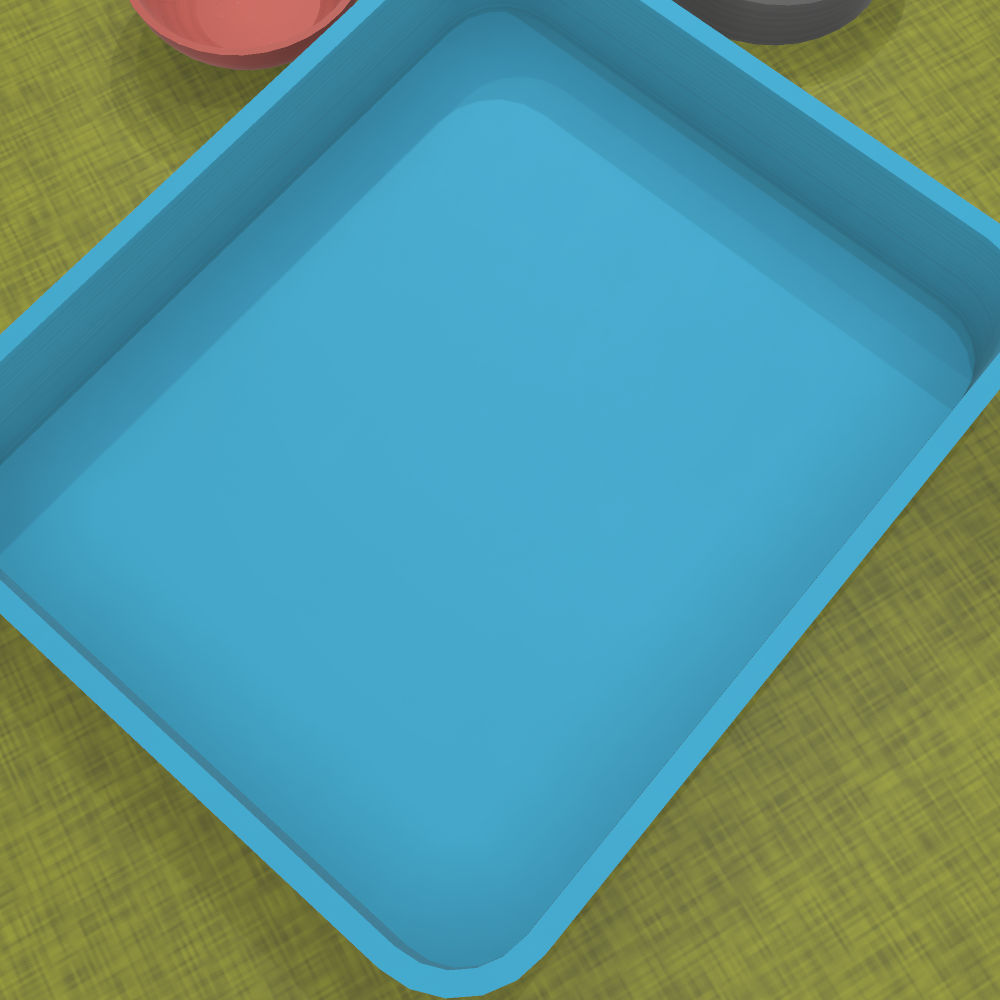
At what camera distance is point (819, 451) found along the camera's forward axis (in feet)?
1.557

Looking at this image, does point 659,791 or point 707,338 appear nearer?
point 659,791

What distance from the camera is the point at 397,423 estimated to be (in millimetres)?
480

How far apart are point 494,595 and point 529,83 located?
0.210 metres

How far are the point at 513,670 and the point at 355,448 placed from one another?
9.9cm

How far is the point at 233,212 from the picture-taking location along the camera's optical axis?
0.491m

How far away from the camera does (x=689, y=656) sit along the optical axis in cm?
45.1

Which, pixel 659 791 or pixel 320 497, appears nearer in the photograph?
pixel 659 791

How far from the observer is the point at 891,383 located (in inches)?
19.01

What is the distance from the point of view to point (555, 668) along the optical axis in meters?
0.450

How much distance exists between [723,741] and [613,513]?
0.286ft

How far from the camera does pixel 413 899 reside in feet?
1.400

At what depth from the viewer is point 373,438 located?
1.567 feet

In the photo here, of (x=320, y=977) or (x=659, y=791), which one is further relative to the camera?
(x=320, y=977)

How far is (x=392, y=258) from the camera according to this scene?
501 mm

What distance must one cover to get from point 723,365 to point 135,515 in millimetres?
219

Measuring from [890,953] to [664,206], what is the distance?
278 millimetres

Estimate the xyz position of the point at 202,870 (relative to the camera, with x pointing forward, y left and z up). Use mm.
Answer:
(433, 97, -121)

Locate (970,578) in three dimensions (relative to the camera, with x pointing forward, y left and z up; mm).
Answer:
(462, -164, -27)

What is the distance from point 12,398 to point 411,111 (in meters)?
0.190

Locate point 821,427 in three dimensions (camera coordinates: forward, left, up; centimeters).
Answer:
(47.8, -11.6, 2.6)

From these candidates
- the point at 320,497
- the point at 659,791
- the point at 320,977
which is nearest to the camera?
the point at 659,791

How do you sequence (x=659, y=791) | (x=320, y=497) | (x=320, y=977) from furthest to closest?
(x=320, y=497), (x=320, y=977), (x=659, y=791)
